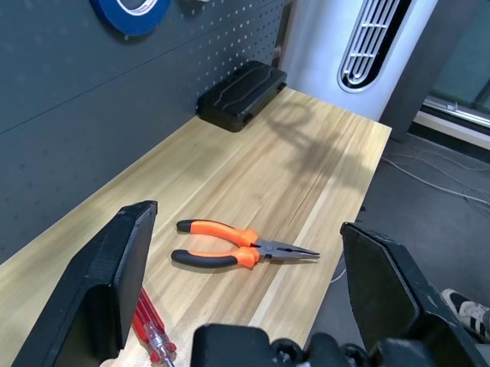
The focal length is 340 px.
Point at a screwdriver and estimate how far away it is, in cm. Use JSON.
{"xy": [148, 325], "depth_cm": 31.5}
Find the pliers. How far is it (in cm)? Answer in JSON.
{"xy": [254, 248], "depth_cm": 37.3}
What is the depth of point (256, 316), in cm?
33.7
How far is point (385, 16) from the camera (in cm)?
78.6
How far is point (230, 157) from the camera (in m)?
0.509
